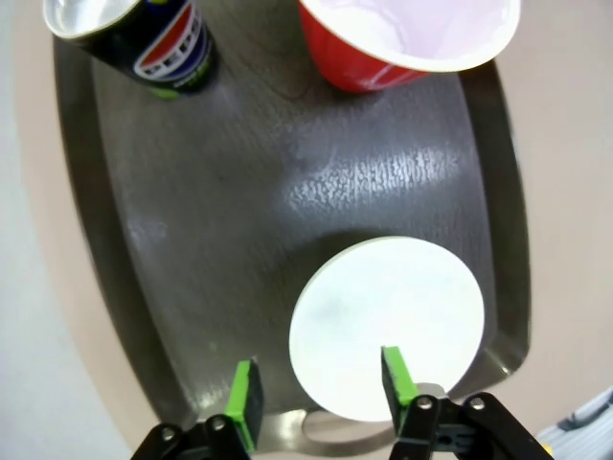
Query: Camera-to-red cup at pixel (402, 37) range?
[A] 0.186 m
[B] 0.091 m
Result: A
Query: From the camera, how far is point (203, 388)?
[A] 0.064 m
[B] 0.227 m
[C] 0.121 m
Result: B
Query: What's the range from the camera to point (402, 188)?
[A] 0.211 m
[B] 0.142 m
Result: A
